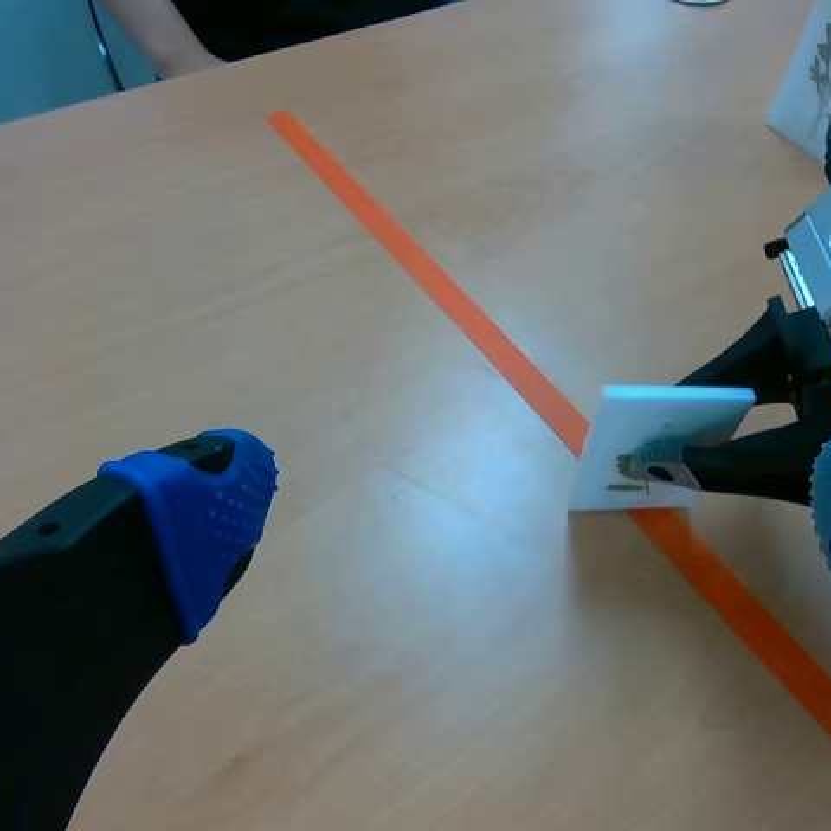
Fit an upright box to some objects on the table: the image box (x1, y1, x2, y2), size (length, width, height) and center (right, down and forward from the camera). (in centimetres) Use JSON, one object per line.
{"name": "white card holder", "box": [570, 386, 755, 511], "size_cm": [5.9, 2.4, 9.3], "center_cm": [10.0, 2.6, 28.1]}

